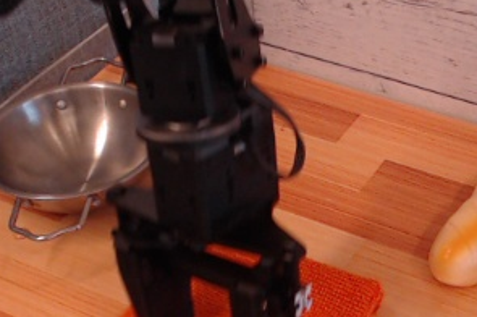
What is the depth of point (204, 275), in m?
0.410
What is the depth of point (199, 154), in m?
0.370
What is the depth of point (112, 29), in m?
0.357
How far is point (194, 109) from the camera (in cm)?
36.4
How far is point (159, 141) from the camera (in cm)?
36.4
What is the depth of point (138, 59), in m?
0.358
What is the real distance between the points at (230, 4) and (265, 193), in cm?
8.4
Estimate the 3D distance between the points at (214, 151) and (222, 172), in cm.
1.1
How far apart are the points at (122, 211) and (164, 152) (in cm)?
6.0
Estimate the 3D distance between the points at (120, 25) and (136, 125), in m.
0.037
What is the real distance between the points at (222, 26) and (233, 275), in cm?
10.2
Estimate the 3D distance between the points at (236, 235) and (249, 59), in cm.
6.8
